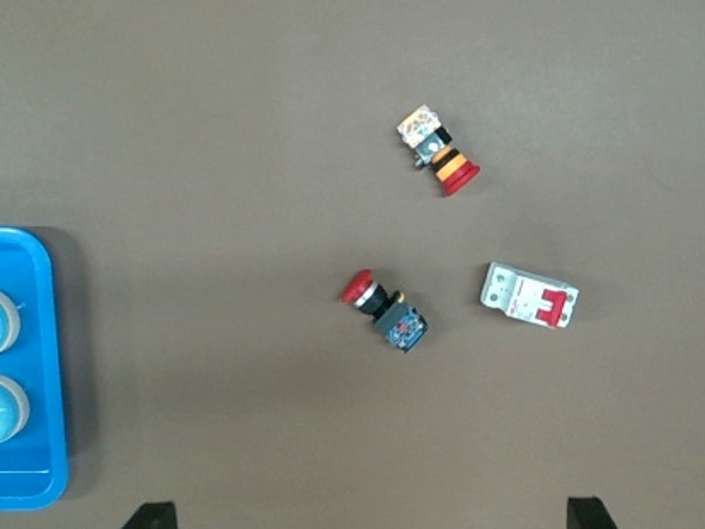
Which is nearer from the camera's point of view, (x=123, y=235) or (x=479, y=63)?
(x=479, y=63)

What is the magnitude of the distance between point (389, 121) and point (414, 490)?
1.161ft

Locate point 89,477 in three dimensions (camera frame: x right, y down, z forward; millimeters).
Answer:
(-254, 207, 661)

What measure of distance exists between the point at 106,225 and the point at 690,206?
536mm

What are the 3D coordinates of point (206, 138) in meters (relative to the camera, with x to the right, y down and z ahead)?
(-0.129, -0.113, 0.605)

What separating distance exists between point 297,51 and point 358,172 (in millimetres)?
118

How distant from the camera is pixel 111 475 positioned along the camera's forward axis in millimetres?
659

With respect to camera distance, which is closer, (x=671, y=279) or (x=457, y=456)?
(x=671, y=279)

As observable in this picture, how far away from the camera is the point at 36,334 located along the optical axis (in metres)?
0.641

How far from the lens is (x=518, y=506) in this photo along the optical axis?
633 millimetres

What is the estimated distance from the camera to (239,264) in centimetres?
61.9

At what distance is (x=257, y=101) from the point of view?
1.960 feet

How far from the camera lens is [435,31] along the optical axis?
57.7 cm

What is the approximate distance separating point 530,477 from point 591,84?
0.376m

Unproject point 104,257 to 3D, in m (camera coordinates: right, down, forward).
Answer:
(-0.226, -0.006, 0.628)

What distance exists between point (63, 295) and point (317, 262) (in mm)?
238

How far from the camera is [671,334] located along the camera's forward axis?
59.8 centimetres

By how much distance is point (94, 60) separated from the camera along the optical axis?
0.603 meters

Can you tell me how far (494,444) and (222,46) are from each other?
445mm

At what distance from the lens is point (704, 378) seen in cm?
60.1
